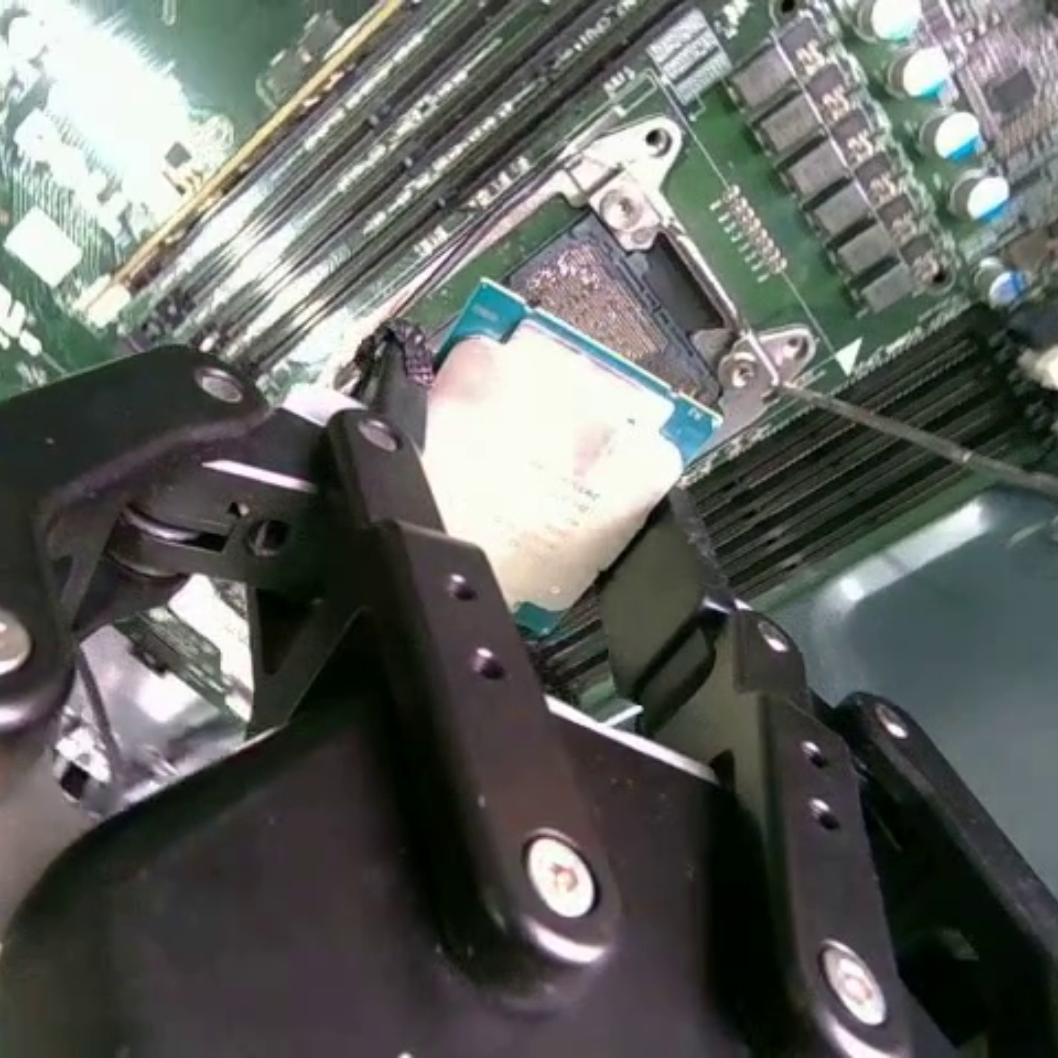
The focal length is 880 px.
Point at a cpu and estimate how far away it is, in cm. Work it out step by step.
Pixel: (560, 468)
Opposite edges: (426, 401), (638, 528)
Size in the image = sqrt((638 - 426)^2 + (528 - 401)^2) = 247 px
Real size ≈ 4.3 cm
Depth = focal length * real size / size in the image = 880 * 4.3 / 247 = 15.3 cm
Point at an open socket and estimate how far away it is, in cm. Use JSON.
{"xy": [627, 274], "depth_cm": 18.7}
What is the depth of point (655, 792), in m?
0.088
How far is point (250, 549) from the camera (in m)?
0.109
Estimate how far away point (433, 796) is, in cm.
7.0
